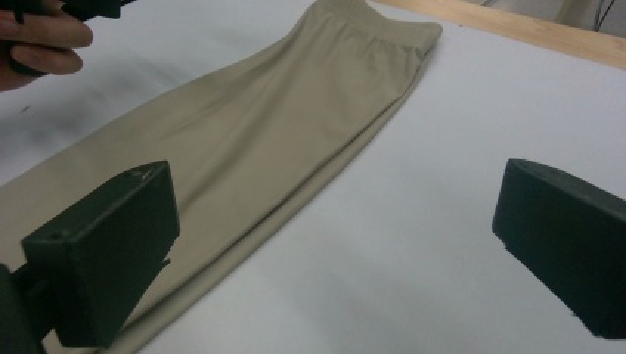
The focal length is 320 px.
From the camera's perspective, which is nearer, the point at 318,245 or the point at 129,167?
the point at 318,245

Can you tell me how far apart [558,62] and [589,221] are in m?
0.295

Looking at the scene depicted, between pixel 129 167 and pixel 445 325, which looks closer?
pixel 445 325

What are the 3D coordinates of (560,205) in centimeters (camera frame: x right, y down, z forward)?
(5.5, 0.6, 7.1)

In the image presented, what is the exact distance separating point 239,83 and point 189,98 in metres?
0.048

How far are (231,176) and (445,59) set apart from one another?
226 millimetres

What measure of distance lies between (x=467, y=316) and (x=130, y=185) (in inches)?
6.30

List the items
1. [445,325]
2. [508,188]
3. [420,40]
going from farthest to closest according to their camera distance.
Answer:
[420,40]
[445,325]
[508,188]

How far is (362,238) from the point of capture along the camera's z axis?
18.9 centimetres

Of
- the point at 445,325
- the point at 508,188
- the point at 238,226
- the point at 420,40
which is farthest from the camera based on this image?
the point at 420,40

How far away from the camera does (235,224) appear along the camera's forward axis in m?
0.198

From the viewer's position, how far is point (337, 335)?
15.7 centimetres

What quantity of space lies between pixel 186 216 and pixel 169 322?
65mm

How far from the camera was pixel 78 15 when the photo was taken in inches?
9.12

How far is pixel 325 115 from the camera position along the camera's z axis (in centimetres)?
26.0

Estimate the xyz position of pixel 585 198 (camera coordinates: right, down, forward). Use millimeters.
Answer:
(57, 5, 67)

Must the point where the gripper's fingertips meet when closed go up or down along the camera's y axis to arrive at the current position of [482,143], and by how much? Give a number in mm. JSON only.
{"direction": "up", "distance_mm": 30}

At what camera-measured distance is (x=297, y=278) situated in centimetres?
17.7

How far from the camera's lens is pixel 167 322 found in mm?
167

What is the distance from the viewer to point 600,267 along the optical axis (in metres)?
0.064

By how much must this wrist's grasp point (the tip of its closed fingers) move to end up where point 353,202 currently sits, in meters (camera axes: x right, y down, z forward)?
(0.017, 0.010, 0.093)

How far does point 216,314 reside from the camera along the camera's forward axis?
16.8cm

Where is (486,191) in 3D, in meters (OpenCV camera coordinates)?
(0.111, 0.009, 0.203)

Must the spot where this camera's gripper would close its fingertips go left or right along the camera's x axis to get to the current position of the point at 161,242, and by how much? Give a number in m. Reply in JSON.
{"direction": "left", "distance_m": 0.044}

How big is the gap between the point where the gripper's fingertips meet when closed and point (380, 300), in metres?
0.083

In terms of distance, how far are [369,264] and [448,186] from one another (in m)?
0.076

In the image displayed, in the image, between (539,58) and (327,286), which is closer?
(327,286)
